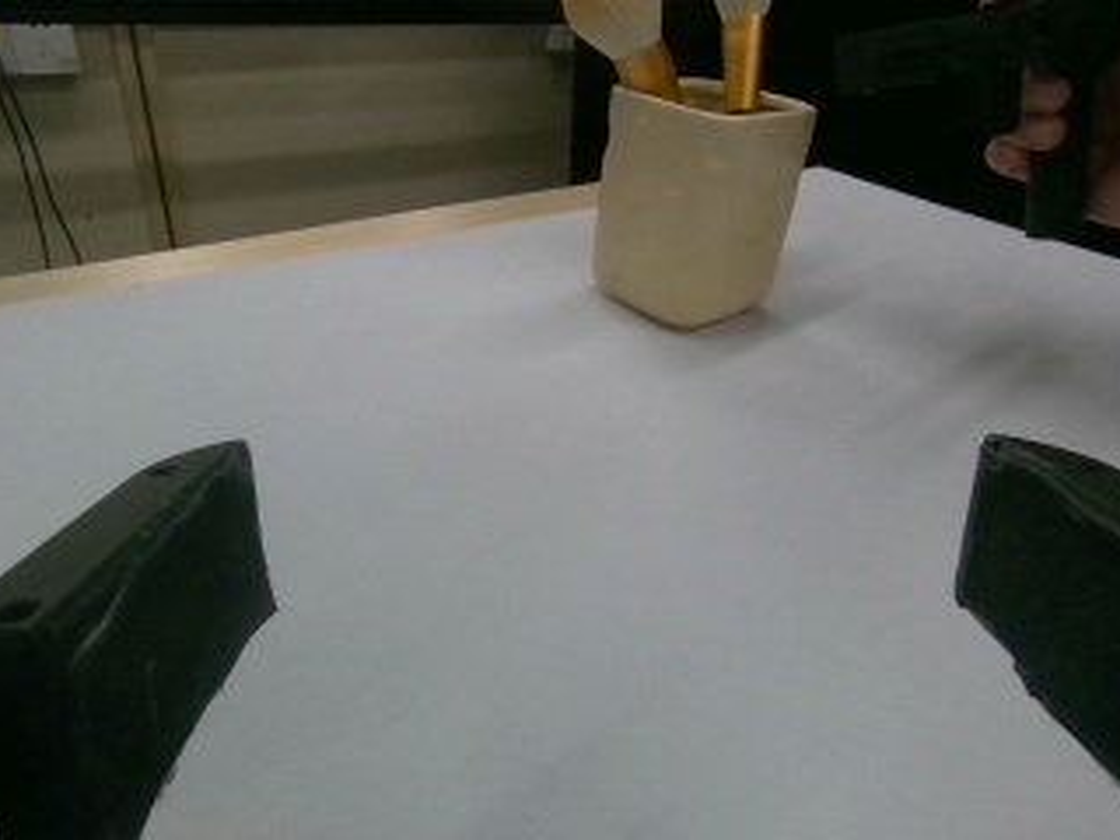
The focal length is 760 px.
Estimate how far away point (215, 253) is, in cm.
48.9
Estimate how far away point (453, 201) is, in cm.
178.7
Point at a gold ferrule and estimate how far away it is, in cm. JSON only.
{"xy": [733, 40], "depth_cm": 34.3}
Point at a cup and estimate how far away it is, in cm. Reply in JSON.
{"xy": [701, 166], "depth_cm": 34.7}
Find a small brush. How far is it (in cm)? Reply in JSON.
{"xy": [645, 78], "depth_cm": 36.4}
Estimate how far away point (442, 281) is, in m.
0.430
